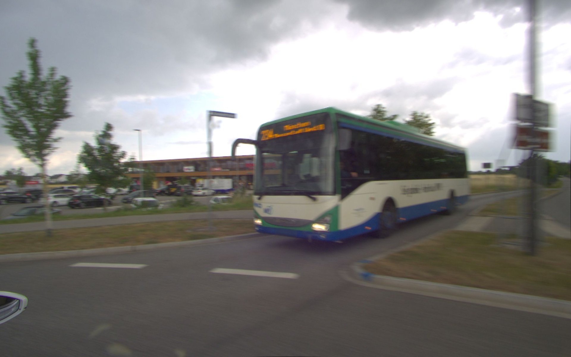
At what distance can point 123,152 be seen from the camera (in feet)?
59.2

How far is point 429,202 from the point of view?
32.5 feet

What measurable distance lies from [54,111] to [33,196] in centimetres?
4540

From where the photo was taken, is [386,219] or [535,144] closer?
[535,144]

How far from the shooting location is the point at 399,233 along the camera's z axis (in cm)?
840

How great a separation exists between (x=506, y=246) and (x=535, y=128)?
91.3 inches

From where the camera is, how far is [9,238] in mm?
8409

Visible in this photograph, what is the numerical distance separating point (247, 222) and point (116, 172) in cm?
1097

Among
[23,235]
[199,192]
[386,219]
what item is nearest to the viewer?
[386,219]

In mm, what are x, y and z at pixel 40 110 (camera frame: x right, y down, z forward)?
(-7076, -2042, 8417)

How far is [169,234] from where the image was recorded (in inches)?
336

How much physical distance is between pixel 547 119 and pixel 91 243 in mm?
10837

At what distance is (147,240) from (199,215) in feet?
18.0

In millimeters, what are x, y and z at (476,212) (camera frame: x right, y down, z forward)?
(7813, 1123, 11955)

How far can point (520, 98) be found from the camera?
5531mm

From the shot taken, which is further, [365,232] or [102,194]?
[102,194]

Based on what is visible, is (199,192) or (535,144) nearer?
(535,144)

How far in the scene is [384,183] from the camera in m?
7.42

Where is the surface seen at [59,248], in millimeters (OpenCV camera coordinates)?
(-5375, 1478, 6939)

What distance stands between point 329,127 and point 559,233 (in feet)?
23.1

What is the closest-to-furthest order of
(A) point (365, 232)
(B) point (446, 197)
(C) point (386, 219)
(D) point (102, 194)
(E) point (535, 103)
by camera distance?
(E) point (535, 103)
(A) point (365, 232)
(C) point (386, 219)
(B) point (446, 197)
(D) point (102, 194)

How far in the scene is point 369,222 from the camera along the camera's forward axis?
6856 millimetres

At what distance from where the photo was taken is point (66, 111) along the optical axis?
8.23 m
